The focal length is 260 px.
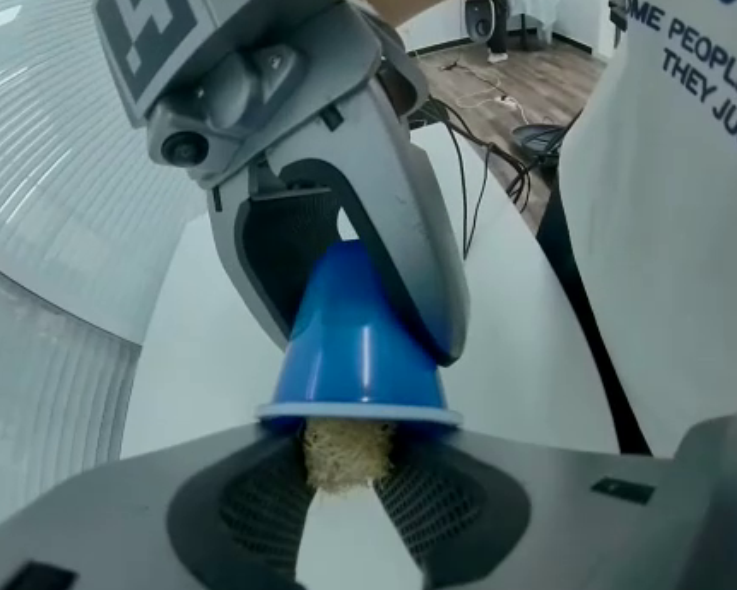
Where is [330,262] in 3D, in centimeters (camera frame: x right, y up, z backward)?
(-1.6, 1.4, -10.9)

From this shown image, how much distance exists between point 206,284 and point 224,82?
1.156 ft

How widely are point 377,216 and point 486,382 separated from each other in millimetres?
178

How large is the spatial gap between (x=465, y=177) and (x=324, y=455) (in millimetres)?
354

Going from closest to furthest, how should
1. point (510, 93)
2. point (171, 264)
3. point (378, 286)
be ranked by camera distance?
point (378, 286), point (171, 264), point (510, 93)

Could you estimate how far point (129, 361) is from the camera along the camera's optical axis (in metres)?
0.35

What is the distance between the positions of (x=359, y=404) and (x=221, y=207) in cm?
12.2

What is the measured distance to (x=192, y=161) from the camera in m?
0.10

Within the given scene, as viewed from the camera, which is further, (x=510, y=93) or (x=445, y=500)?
(x=510, y=93)

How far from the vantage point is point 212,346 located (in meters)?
0.30

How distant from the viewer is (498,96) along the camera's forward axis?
1.61 meters

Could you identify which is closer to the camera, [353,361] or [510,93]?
[353,361]

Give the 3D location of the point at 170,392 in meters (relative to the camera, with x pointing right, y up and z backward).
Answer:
(-0.264, -0.137, -0.279)

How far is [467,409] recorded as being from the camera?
7.82 inches

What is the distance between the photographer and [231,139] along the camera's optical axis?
9.6cm

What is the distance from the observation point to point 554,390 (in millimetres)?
186

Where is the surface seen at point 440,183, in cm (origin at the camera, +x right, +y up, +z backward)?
(9.8, 14.7, -32.4)

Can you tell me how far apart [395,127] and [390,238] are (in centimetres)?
4.2

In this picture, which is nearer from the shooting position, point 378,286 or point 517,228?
point 378,286

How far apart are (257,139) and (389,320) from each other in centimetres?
9.9

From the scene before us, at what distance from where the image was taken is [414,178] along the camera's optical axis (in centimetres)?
8.9

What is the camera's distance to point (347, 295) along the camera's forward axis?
0.10 meters

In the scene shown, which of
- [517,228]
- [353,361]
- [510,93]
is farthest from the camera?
[510,93]
